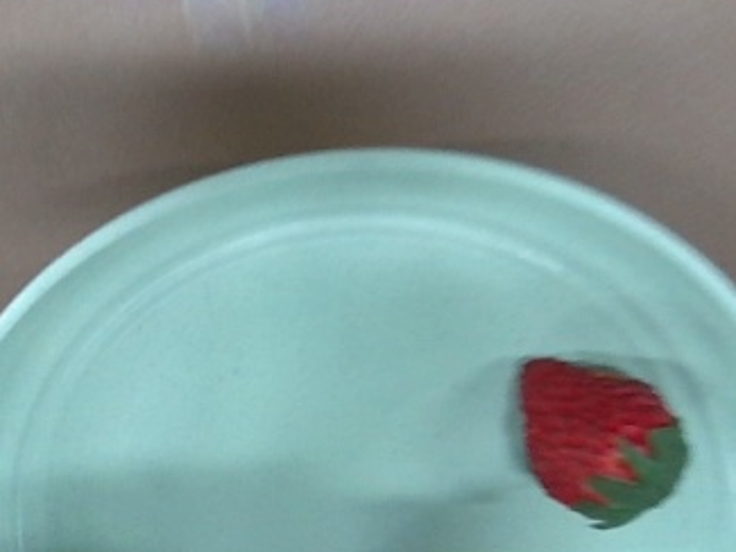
what depth is the pale mint-green plate at [245, 387] at
Use metres. Digits only. 0.193
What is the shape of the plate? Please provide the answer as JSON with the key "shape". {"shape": "round"}
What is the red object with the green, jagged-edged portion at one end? A strawberry
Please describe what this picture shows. The picture shows a red strawberry with a green leafy top resting on a pale mint-green plate, which sits on a brownish surface.
So how far is the spot at [295, 390] from the pale mint-green plate at [245, 387]? Use metres. Digits only. 0.011
Report the depth value at the spot at [689, 179]. Use metres. Digits only. 0.193
